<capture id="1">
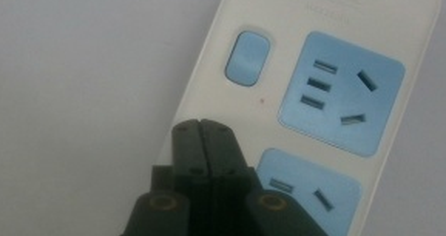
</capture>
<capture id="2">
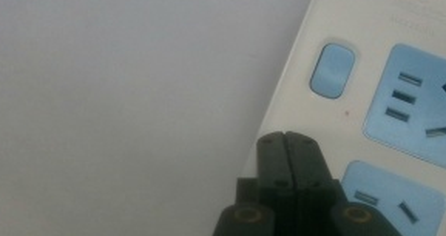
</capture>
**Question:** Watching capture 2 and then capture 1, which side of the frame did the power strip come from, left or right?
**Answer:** right

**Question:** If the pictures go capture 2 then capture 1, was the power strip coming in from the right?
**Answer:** yes

